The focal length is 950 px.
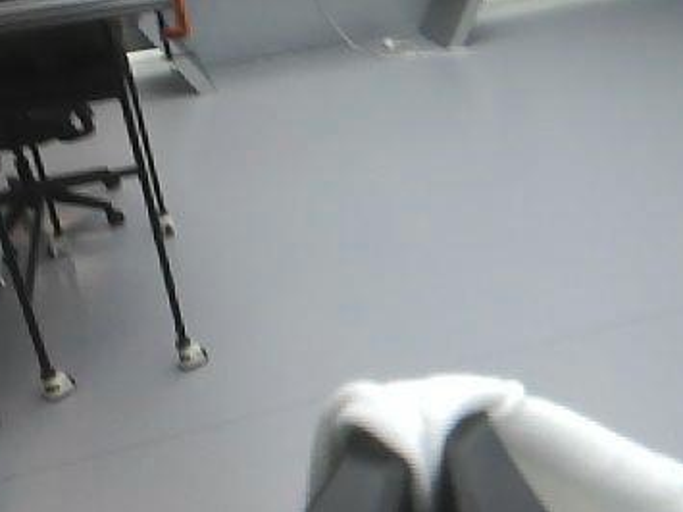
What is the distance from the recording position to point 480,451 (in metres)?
0.102

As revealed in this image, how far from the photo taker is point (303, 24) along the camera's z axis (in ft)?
14.292

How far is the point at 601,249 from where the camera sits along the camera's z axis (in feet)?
8.594

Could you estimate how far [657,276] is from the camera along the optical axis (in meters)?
2.449

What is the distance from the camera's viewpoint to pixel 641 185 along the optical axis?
9.679 ft

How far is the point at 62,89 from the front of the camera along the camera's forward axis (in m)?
2.373

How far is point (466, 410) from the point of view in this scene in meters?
0.114

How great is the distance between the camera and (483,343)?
2.289 m

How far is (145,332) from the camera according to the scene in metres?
2.601

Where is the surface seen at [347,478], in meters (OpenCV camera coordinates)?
(0.001, 0.022, 0.097)

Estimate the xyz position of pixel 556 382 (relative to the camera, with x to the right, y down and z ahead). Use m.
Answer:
(0.480, 0.282, 2.099)

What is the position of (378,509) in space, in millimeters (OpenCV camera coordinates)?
(4, 24, 91)
